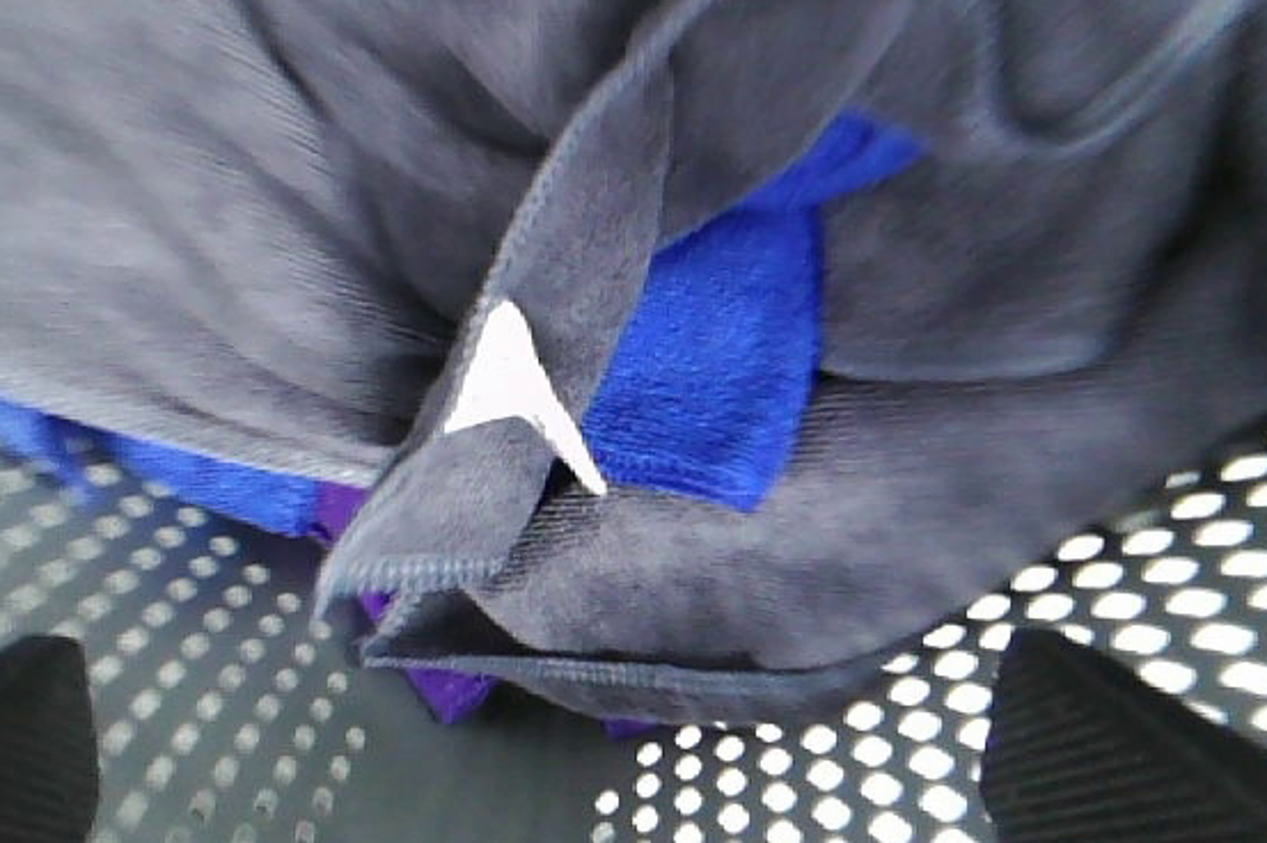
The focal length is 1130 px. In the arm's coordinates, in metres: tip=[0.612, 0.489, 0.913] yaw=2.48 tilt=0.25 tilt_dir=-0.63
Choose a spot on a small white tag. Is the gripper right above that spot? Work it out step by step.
Small white tag: at (512, 376)
Where the gripper would land: (670, 394)
Error right in the picture ≈ -0.021 m
Error up in the picture ≈ 0.013 m
Picture right, in the arm's axes = (cos(yaw), sin(yaw)) = (cos(2.48), sin(2.48)) = (-0.789, 0.614)
Picture up, in the arm's axes = (-sin(yaw), cos(yaw)) = (-0.614, -0.789)
Move = error right · picture right + error up · picture up = -0.021 · (-0.789, 0.614) + 0.013 · (-0.614, -0.789) = (0.009, -0.023) m
Goal = tip + move = (0.612, 0.489) + (0.009, -0.023) = (0.621, 0.466) m
Distance to move = √(0.009² + (-0.023)²) = 0.025 m
Lined up (within 0.02 m)? 0.025 ≥ 0.02, so no
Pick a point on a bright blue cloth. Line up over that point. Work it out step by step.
Bright blue cloth: at (718, 356)
Where the gripper would land: (670, 394)
Error right in the picture ≈ 0.008 m
Error up in the picture ≈ 0.008 m
Picture right, in the arm's axes = (cos(yaw), sin(yaw)) = (cos(2.48), sin(2.48)) = (-0.789, 0.614)
Picture up, in the arm's axes = (-sin(yaw), cos(yaw)) = (-0.614, -0.789)
Move = error right · picture right + error up · picture up = 0.008 · (-0.789, 0.614) + 0.008 · (-0.614, -0.789) = (-0.011, -0.001) m
Goal = tip + move = (0.612, 0.489) + (-0.011, -0.001) = (0.601, 0.488) m
Distance to move = √((-0.011)² + (-0.001)²) = 0.011 m
Lined up before the move (within 0.02 m)? 0.011 < 0.02, so yes
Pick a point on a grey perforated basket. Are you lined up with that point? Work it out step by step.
Grey perforated basket: at (775, 837)
Where the gripper would land: (670, 394)
Error right in the picture ≈ 0.027 m
Error up in the picture ≈ -0.078 m
Picture right, in the arm's axes = (cos(yaw), sin(yaw)) = (cos(2.48), sin(2.48)) = (-0.789, 0.614)
Picture up, in the arm's axes = (-sin(yaw), cos(yaw)) = (-0.614, -0.789)
Move = error right · picture right + error up · picture up = 0.027 · (-0.789, 0.614) + (-0.078) · (-0.614, -0.789) = (0.027, 0.078) m
Goal = tip + move = (0.612, 0.489) + (0.027, 0.078) = (0.639, 0.567) m
Distance to move = √(0.027² + 0.078²) = 0.083 m
Lined up (within 0.02 m)? 0.083 ≥ 0.02, so no
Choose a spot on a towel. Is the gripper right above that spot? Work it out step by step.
Towel: at (227, 193)
Where the gripper would land: (670, 394)
Error right in the picture ≈ -0.089 m
Error up in the picture ≈ 0.032 m
Picture right, in the arm's axes = (cos(yaw), sin(yaw)) = (cos(2.48), sin(2.48)) = (-0.789, 0.614)
Picture up, in the arm's axes = (-sin(yaw), cos(yaw)) = (-0.614, -0.789)
Move = error right · picture right + error up · picture up = -0.089 · (-0.789, 0.614) + 0.032 · (-0.614, -0.789) = (0.051, -0.080) m
Goal = tip + move = (0.612, 0.489) + (0.051, -0.080) = (0.663, 0.409) m
Distance to move = √(0.051² + (-0.080)²) = 0.095 m
Lined up (within 0.02 m)? 0.095 ≥ 0.02, so no
